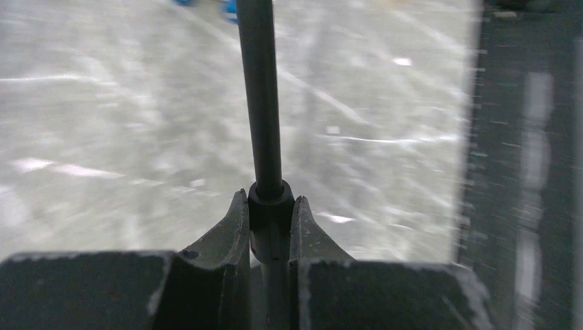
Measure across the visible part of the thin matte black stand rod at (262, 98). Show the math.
Physical size ≈ 1.0 cm
Opposite edges: (247, 100), (277, 97)
Apparent size = √((277 − 247)² + (100 − 97)²) = 30 px
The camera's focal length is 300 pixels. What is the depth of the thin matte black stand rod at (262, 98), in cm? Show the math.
Depth = focal length × physical size ÷ apparent size = 300 × 1.0 ÷ 30 = 10.0 cm
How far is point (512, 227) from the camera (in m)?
0.287
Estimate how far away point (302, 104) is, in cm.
30.1
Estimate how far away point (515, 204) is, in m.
0.290
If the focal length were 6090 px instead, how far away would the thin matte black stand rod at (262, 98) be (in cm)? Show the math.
Depth = focal length × physical size ÷ apparent size = 6090 × 1.0 ÷ 30 = 203.0 cm
